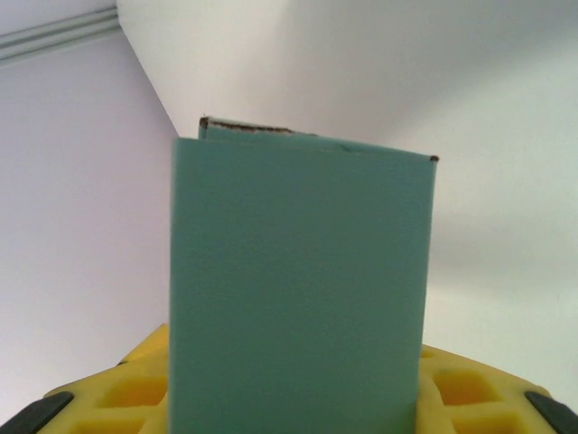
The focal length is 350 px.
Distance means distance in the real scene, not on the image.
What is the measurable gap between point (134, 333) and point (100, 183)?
0.31 meters

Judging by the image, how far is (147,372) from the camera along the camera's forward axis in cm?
7.0

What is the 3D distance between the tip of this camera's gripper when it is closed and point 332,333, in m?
0.04

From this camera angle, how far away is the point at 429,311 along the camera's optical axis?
27.2cm

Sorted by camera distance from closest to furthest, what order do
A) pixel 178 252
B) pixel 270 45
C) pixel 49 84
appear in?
pixel 178 252 < pixel 270 45 < pixel 49 84

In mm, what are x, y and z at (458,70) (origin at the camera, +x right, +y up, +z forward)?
(76, 66, 159)

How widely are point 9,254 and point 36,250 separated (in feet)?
0.14

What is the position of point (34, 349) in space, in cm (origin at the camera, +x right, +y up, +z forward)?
(-48.6, -25.2, 66.4)

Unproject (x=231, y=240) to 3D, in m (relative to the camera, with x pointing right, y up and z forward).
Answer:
(-0.009, -0.004, 0.055)

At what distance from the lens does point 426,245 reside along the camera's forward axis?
0.06m

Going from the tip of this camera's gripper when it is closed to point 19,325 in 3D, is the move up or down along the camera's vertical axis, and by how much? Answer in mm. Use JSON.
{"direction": "down", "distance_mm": 169}

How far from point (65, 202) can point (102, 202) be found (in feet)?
0.21

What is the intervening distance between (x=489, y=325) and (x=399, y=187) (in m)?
0.21

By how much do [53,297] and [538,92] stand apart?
2.631 ft

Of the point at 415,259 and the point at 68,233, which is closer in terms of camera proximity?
the point at 415,259

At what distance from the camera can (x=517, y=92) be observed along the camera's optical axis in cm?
14.2

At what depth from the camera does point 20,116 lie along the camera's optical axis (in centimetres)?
66.3

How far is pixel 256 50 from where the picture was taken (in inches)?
11.86

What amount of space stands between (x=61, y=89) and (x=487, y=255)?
796 millimetres

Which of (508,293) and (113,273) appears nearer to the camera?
(508,293)

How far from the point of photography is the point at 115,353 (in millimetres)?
714

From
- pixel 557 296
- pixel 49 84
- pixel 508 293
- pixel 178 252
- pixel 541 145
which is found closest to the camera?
pixel 178 252

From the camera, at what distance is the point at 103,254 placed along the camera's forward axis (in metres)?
0.71

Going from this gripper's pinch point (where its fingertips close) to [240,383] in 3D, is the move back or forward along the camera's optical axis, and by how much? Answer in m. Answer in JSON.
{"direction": "back", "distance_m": 0.037}

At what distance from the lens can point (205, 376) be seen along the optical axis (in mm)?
55

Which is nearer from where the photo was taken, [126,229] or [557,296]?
[557,296]

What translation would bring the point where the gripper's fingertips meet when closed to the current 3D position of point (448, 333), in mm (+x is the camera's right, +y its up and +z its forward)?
(119, -53, 172)
